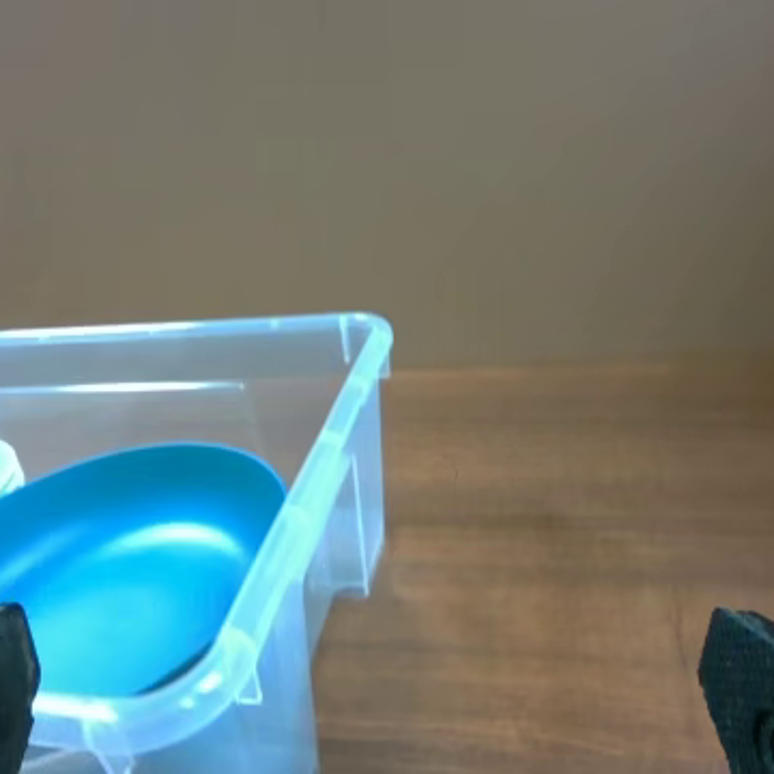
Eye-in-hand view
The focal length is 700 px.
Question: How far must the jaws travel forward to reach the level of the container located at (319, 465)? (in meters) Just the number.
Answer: 0.138

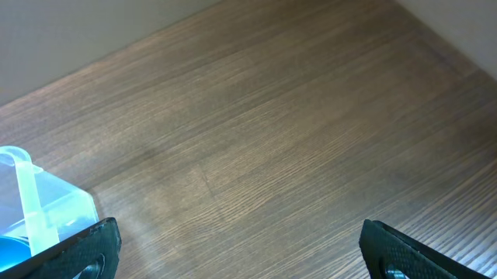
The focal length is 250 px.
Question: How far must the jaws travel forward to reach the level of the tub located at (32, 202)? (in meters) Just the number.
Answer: 0.114

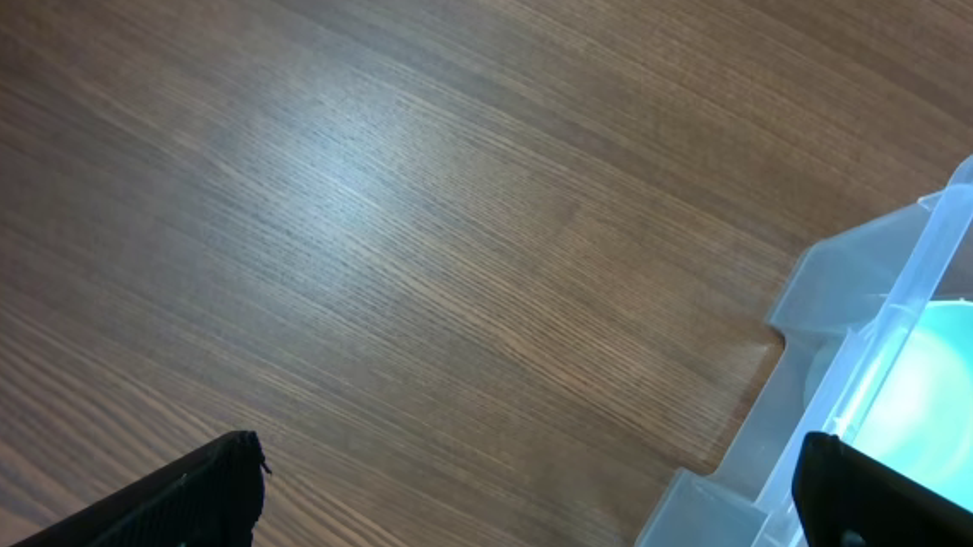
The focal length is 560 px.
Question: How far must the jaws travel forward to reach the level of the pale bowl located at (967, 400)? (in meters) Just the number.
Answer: 0.182

